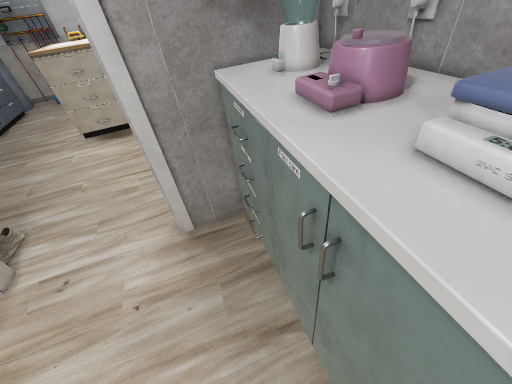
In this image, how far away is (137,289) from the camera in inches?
47.34

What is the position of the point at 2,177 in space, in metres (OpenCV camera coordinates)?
(-2.454, -0.140, 2.280)

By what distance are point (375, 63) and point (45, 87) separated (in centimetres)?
571.9

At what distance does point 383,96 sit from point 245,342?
3.265 ft

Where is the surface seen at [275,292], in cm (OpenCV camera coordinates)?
(9.2, 47.4, 111.0)

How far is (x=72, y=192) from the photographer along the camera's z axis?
6.384ft

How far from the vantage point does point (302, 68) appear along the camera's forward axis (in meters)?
0.809

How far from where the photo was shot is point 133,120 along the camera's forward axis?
39.26 inches

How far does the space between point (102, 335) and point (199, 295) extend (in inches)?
17.41

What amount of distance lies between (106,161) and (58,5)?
342.1 cm

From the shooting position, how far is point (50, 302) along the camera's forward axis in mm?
1201

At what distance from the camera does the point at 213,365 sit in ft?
3.006

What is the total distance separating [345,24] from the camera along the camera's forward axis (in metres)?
0.915

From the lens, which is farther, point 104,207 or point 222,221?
point 104,207

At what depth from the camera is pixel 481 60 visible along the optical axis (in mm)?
556

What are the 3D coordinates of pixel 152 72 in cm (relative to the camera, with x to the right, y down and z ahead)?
(-41.0, -47.3, 93.2)

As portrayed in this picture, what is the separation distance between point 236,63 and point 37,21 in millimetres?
4814

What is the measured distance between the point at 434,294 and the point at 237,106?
760 mm

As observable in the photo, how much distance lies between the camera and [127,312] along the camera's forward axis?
1116 mm

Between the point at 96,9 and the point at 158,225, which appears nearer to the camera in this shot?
the point at 96,9

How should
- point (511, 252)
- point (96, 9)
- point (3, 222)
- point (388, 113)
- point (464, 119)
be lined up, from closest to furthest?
point (511, 252) < point (464, 119) < point (388, 113) < point (96, 9) < point (3, 222)

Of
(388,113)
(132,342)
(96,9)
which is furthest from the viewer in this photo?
(132,342)

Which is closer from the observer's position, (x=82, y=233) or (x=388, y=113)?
(x=388, y=113)
